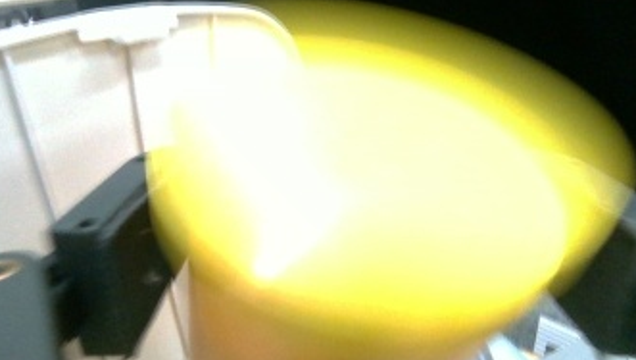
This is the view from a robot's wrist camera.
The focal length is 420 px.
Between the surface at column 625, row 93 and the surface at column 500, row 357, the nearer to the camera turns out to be the surface at column 500, row 357.
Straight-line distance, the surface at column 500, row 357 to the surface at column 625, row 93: 29 cm.
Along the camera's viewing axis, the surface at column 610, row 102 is 36 cm out.
